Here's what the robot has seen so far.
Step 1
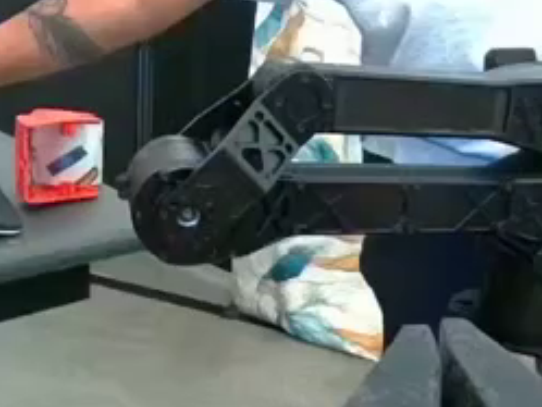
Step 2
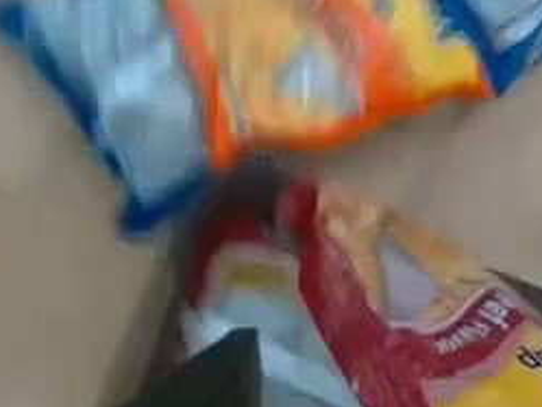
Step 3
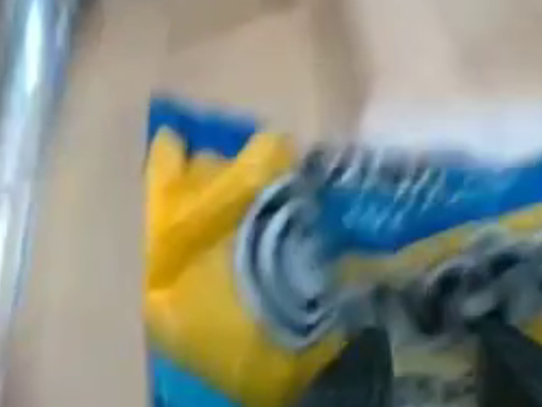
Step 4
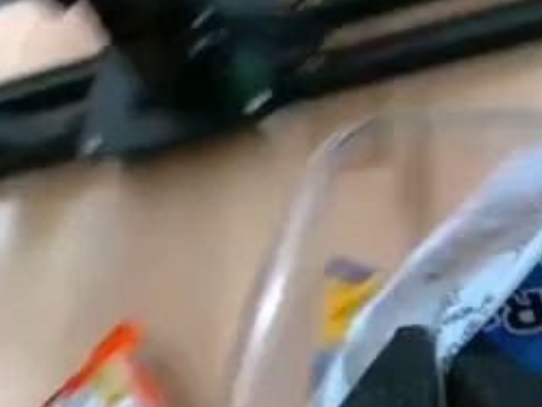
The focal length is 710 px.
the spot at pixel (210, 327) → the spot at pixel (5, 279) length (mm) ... 156
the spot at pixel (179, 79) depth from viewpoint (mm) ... 419
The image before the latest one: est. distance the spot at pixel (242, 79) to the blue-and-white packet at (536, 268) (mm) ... 131
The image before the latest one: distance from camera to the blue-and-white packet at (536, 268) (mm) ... 121
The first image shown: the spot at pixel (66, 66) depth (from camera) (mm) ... 775
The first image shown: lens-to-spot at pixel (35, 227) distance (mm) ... 461
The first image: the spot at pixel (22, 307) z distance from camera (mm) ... 452
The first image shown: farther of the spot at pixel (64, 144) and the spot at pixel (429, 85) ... spot at pixel (64, 144)
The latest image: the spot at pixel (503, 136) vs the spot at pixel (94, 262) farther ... spot at pixel (94, 262)
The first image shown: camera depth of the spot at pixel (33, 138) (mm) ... 475
